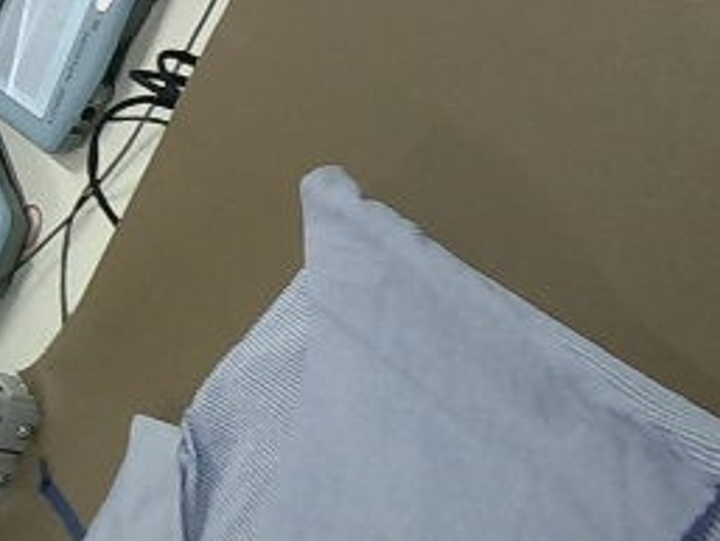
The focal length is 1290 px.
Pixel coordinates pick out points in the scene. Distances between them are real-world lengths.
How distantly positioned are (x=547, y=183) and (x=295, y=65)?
192 millimetres

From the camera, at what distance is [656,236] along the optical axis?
47.2 cm

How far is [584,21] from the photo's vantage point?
1.711 ft

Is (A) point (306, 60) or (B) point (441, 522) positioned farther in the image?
(A) point (306, 60)

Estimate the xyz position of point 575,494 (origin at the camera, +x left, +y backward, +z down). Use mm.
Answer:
(-76, -464, 79)

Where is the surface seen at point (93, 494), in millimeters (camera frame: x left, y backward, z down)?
(141, -690, 118)

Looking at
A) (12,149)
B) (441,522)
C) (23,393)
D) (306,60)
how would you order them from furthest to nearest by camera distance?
(12,149) → (23,393) → (306,60) → (441,522)

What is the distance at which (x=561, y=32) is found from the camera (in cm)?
52.9

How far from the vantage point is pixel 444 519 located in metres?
0.505

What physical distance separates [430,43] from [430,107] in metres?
0.033

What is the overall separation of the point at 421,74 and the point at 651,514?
235 millimetres

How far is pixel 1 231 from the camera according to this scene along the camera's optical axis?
1.014 m

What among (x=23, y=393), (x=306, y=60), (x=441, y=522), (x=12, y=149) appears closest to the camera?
(x=441, y=522)

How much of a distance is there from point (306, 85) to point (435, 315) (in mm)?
174

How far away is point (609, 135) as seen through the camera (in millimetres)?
498

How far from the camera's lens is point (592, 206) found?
0.497m

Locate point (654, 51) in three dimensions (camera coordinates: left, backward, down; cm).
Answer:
(-11.2, -49.1, -8.3)

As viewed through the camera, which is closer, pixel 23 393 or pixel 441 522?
pixel 441 522

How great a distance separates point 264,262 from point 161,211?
0.106m

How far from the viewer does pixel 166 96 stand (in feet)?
2.549

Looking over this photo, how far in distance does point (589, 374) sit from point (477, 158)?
12.2 cm

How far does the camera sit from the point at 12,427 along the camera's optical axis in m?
0.729
